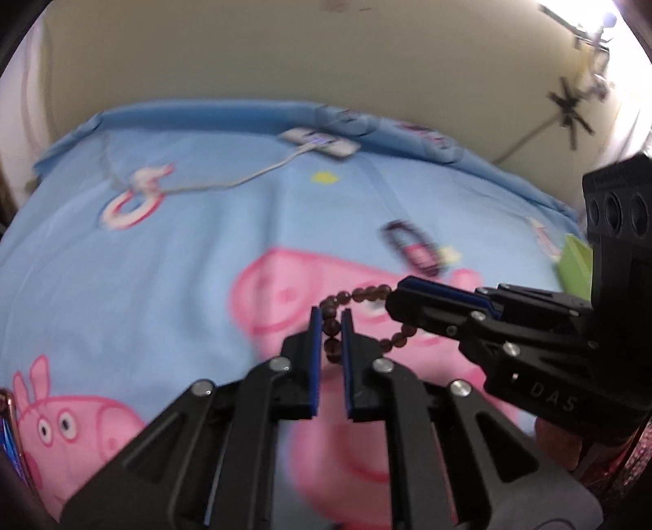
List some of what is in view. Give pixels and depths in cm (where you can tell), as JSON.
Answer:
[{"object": "phone", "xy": [8, 428]}, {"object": "blue cartoon bedsheet", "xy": [204, 252], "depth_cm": 17.1}, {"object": "brown bead bracelet", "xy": [367, 291]}, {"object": "green box", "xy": [577, 260]}]

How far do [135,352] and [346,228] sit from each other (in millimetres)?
193

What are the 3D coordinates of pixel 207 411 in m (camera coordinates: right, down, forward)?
(-0.035, 0.044, 0.056)

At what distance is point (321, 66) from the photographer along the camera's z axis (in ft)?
0.881

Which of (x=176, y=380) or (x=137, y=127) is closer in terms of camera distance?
(x=176, y=380)

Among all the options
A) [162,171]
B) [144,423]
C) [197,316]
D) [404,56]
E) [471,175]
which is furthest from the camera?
[471,175]

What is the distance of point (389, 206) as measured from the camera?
0.260 m

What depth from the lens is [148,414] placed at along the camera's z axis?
0.093 metres

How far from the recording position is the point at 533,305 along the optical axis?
4.05 inches

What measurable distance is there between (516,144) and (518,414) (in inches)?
18.60

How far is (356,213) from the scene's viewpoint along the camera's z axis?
0.787 feet

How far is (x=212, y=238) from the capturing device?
0.181 m

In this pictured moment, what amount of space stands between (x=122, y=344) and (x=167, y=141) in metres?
0.270

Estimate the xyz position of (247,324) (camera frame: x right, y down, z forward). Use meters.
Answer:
(-0.051, 0.041, 0.146)

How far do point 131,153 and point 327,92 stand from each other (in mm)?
283

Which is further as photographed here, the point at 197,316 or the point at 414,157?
the point at 414,157

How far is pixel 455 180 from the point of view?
346 millimetres

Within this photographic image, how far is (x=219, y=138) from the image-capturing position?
280mm
